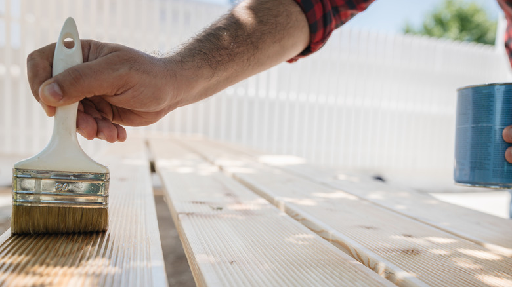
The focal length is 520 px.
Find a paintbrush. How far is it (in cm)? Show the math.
Position in the image: (62, 169)
Opposite edges: (56, 232), (69, 18)
Size in the image = sqrt((69 - 56)^2 + (232 - 18)^2) = 214 px
Real size ≈ 21.0 cm
Depth = focal length * real size / size in the image = 520 * 21.0 / 214 = 51.0 cm
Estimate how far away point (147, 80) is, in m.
0.576
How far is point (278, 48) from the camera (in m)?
0.764
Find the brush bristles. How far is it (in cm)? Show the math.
Position in the image: (58, 219)
Opposite edges: (11, 219), (107, 219)
Size in the image = 107 - 11 = 96 px
Real size ≈ 9.5 cm
Depth = focal length * real size / size in the image = 520 * 9.5 / 96 = 51.5 cm
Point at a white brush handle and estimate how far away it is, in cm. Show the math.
Position in the image: (64, 118)
Opposite edges: (62, 170), (69, 18)
Size in the image = sqrt((69 - 62)^2 + (170 - 18)^2) = 152 px
Real size ≈ 14.9 cm
Depth = focal length * real size / size in the image = 520 * 14.9 / 152 = 51.0 cm
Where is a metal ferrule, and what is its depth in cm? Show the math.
Position in the image: (60, 189)
Opposite edges: (12, 187), (107, 191)
Size in the image = sqrt((107 - 12)^2 + (191 - 187)^2) = 95 px
Real size ≈ 9.3 cm
Depth = focal length * real size / size in the image = 520 * 9.3 / 95 = 50.9 cm
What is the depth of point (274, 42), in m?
0.751
